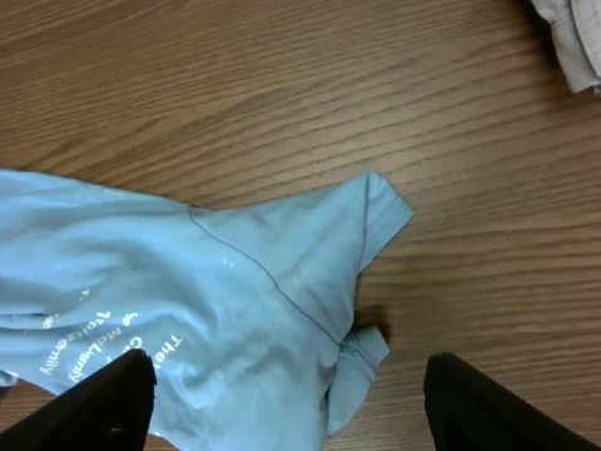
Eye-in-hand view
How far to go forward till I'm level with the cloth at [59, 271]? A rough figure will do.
Approximately 7 inches.
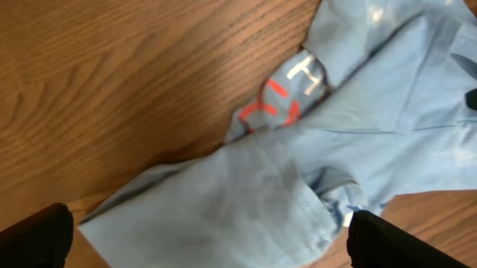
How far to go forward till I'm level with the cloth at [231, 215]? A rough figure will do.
Approximately 6 inches.
